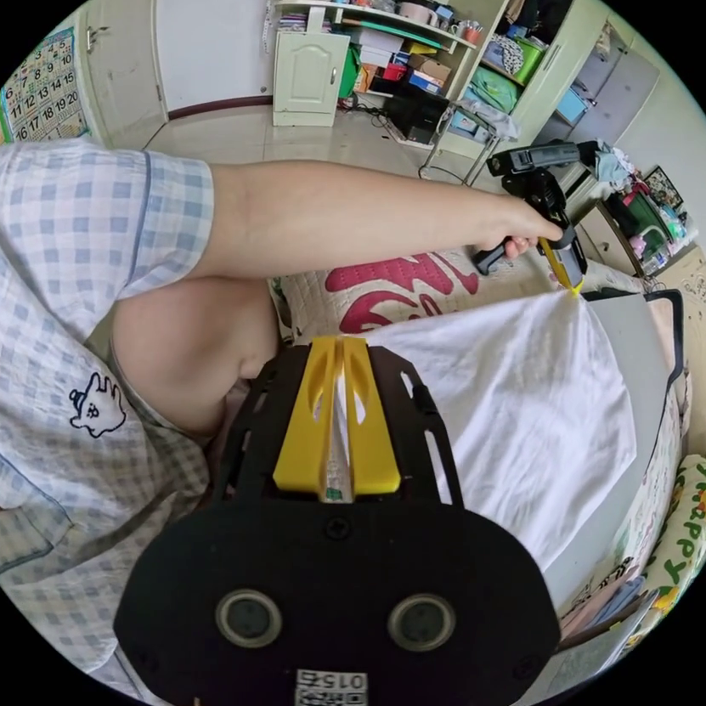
pixel column 509, row 406 depth estimate: 7.6 in
estimated depth of the white shirt at pixel column 519, row 406: 7.6 in
pixel column 298, row 142 vs pixel column 314, row 256 closest: pixel column 314, row 256
the white shirt at pixel column 519, row 406 distance from pixel column 463, row 344: 3.2 in
pixel column 463, row 344 z-depth: 8.1 in
measured distance pixel column 499, row 518 to pixel column 509, row 406: 4.1 in
depth reading for pixel column 372, row 233: 6.2 in
pixel column 391, row 144 camera distance: 53.1 in
